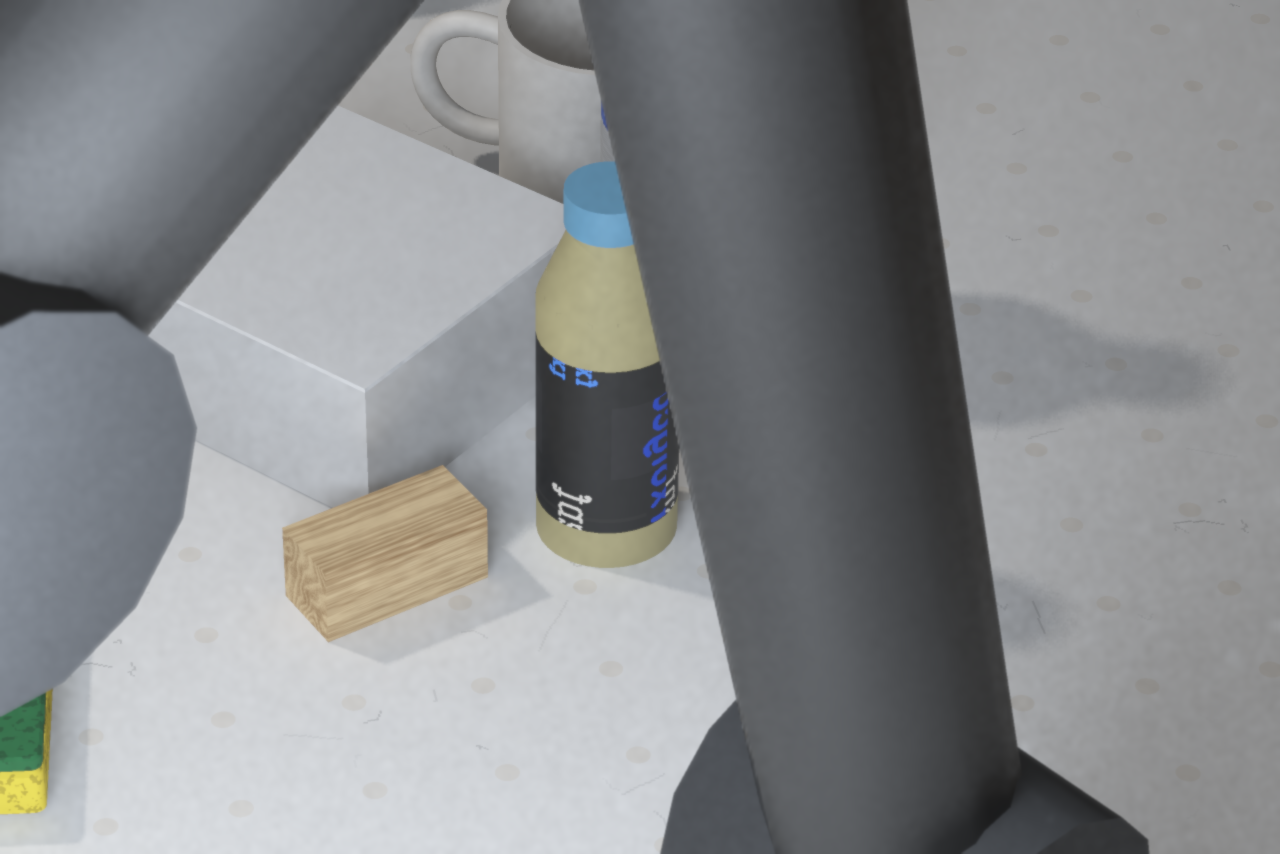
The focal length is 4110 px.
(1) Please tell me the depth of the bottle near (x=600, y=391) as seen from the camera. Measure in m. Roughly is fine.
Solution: 1.3 metres
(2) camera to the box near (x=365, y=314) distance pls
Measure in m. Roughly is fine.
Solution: 1.4 metres
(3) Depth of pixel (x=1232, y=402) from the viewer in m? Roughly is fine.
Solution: 1.5 metres
